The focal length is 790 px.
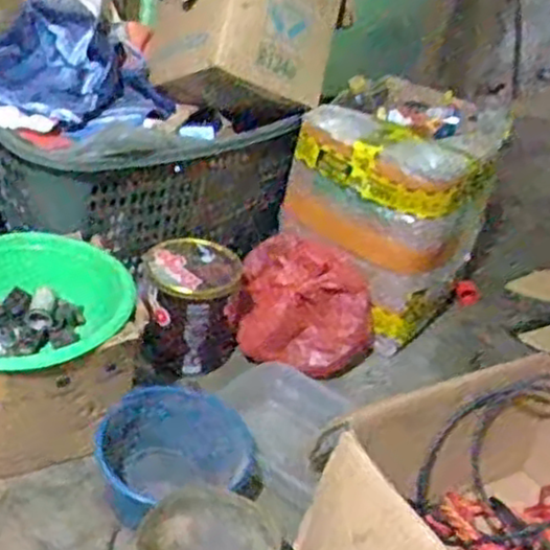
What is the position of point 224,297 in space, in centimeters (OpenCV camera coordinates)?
(-7.4, 3.3, 114.5)

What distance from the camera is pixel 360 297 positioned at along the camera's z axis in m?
1.196

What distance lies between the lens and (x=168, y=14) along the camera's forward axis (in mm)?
1296

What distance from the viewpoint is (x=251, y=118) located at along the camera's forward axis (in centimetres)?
124.7

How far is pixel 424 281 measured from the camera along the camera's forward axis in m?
1.218

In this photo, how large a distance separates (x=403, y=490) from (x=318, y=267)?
14.94 inches

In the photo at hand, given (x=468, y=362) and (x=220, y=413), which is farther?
(x=468, y=362)

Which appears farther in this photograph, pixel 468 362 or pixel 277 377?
pixel 468 362

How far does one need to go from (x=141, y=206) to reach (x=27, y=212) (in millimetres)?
166

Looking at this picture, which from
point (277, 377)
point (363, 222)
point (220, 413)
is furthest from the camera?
point (363, 222)

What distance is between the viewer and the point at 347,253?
1.219 m

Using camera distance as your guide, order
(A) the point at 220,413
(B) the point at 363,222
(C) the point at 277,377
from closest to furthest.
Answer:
1. (A) the point at 220,413
2. (C) the point at 277,377
3. (B) the point at 363,222

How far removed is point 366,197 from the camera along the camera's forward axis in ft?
3.989

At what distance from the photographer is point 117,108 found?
124.9 cm

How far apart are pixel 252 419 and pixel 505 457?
0.349 meters

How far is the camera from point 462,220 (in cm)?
120.4

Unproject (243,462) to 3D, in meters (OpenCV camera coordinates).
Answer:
(-0.040, 0.231, 0.974)

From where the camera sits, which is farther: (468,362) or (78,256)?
(468,362)

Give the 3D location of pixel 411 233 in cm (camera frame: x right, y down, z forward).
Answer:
(20.4, -6.2, 119.0)

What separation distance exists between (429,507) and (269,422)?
10.41 inches

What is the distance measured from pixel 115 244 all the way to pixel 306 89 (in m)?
0.370

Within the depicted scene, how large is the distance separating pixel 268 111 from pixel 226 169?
126mm

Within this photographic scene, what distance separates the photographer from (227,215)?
130.9 cm
